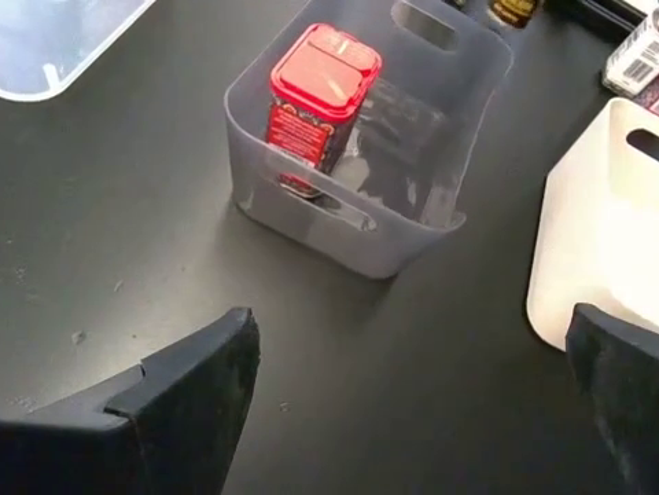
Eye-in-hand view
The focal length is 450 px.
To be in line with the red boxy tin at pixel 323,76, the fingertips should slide 1.4 inches left.
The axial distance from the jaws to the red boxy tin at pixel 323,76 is 6.2 inches.
